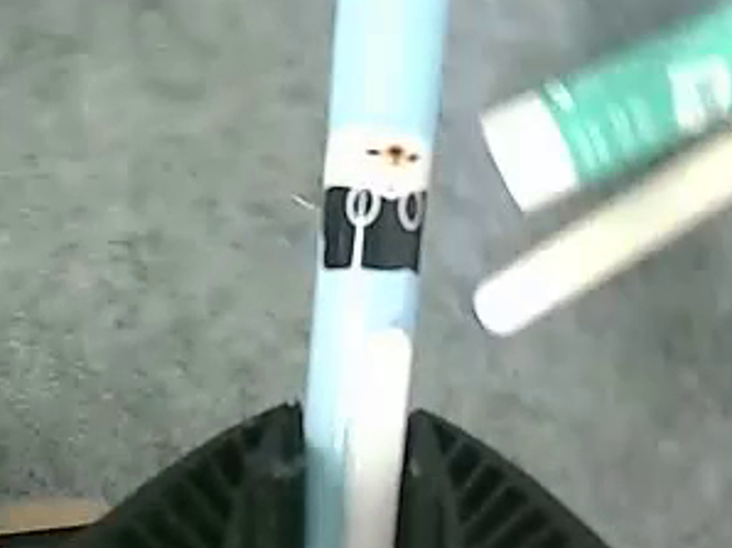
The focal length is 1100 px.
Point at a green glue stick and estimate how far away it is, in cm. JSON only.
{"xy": [585, 129], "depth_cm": 21.4}
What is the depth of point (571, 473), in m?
0.250
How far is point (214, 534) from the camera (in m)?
0.107
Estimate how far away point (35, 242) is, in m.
0.229
